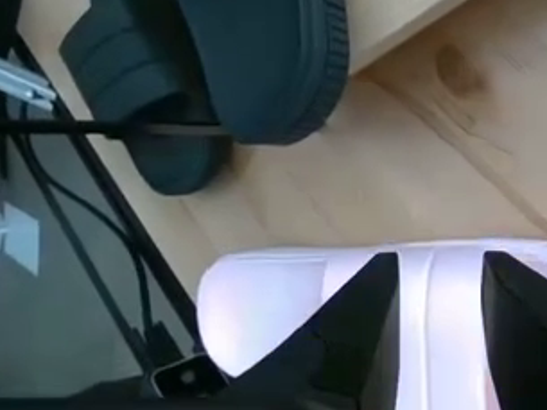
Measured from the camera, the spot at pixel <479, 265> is 0.206m away.
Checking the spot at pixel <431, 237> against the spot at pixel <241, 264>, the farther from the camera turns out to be the spot at pixel <241, 264>.
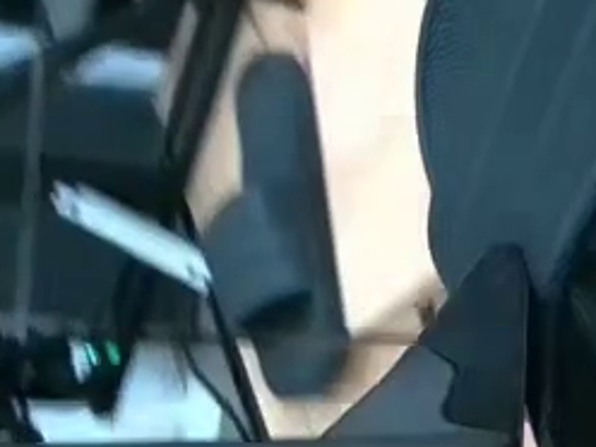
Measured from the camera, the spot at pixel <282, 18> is 0.604m away.
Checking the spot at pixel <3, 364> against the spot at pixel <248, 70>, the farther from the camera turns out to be the spot at pixel <3, 364>.
